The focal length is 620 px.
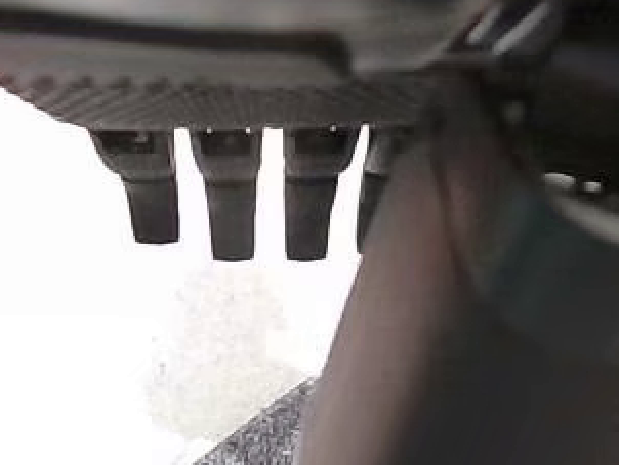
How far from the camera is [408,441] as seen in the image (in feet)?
0.21

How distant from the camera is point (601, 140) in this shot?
0.206 ft

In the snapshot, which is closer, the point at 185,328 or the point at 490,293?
the point at 490,293

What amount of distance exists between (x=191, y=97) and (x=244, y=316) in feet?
1.60

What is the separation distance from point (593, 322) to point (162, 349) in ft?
1.67

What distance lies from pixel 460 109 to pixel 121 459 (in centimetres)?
49.9

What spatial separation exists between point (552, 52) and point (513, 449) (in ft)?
0.12

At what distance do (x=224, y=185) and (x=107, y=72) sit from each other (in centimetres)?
8.7

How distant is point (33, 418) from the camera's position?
0.50m

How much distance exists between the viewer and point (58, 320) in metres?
0.53

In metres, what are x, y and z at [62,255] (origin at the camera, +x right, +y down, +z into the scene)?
(-0.225, 0.022, 0.560)

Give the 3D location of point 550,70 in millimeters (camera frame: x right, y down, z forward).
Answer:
(23, -15, 61)

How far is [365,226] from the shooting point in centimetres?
16.3

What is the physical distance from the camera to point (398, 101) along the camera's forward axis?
0.07m

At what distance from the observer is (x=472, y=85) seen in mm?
63

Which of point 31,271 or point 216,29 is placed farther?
point 31,271

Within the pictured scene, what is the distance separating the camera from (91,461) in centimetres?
48.7

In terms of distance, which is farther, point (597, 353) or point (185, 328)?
point (185, 328)

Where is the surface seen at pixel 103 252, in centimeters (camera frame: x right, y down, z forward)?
(-18.8, 2.0, 56.4)

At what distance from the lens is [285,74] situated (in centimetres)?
6.5
